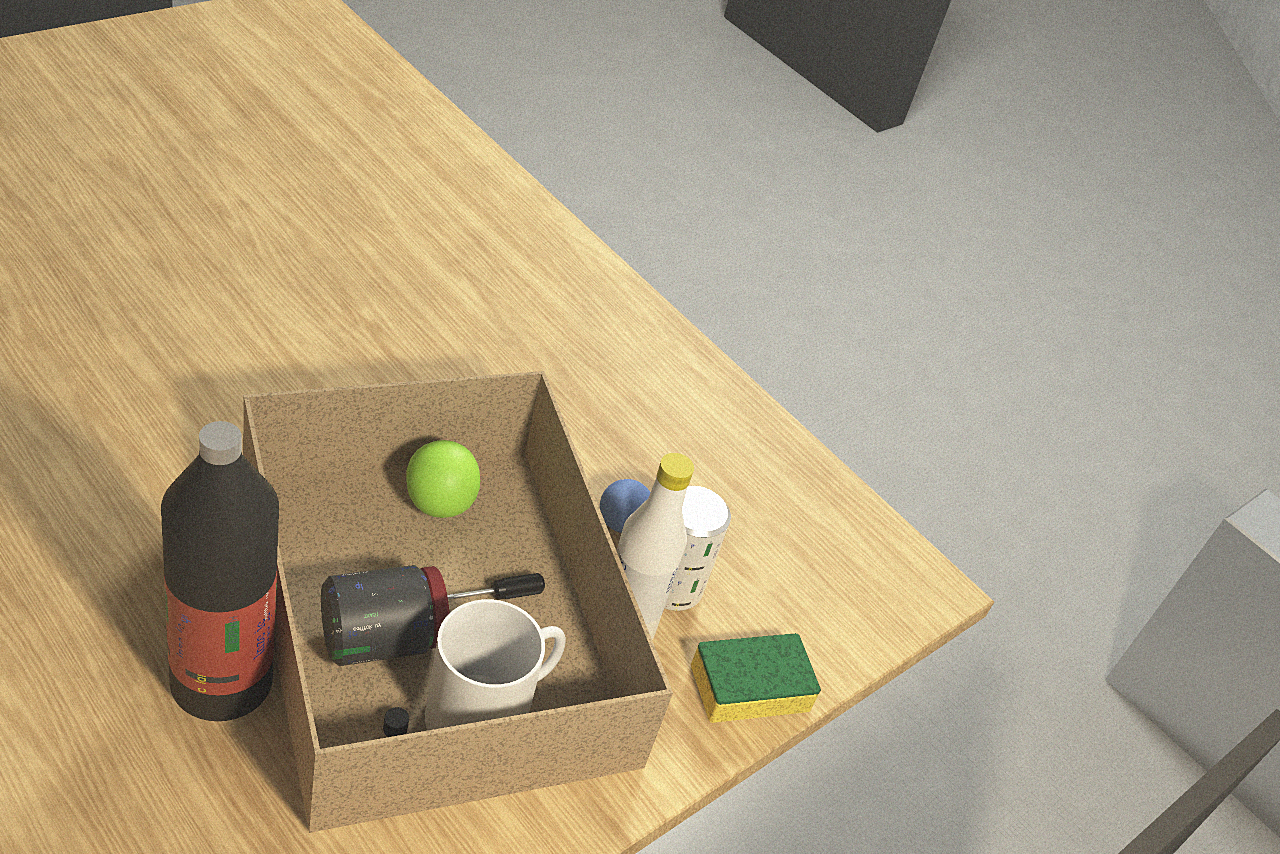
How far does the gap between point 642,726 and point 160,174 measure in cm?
97.4

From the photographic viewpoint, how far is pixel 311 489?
1.419 meters

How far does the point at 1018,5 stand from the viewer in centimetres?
445.9

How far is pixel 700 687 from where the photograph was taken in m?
1.337

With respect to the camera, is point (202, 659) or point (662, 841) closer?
point (202, 659)

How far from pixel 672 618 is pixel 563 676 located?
139 millimetres

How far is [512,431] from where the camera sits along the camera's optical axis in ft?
4.875

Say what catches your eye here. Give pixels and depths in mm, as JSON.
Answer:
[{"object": "cap", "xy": [396, 722], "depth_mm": 1227}, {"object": "bottle", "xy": [657, 539], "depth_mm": 1258}]

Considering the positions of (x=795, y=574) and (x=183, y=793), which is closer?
(x=183, y=793)

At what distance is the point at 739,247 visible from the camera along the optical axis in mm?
3221

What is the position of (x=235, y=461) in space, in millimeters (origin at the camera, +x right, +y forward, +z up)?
(-301, 1041, -26)

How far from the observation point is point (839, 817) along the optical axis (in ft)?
7.207

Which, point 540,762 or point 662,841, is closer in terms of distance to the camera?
point 540,762

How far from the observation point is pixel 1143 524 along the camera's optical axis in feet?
9.281

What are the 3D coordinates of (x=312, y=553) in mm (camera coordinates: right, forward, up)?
(-318, 1362, -123)

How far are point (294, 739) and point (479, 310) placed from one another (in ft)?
2.075

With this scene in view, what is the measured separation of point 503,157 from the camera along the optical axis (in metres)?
1.907

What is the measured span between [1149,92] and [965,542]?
2.155 meters
